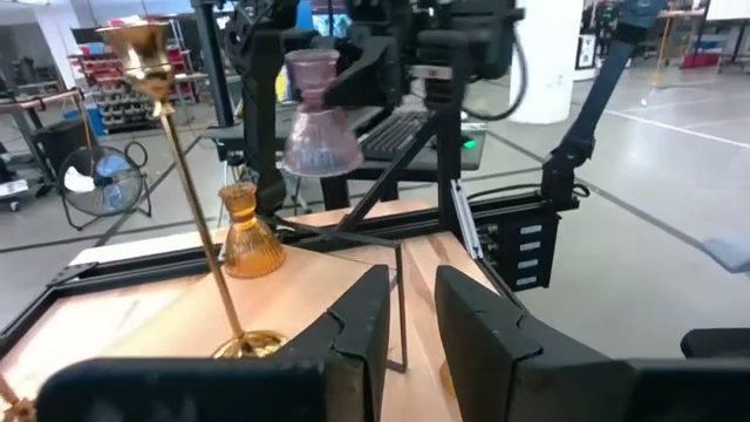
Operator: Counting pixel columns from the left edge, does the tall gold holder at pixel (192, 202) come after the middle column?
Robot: no
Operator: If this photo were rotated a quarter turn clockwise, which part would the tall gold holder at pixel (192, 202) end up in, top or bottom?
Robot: top
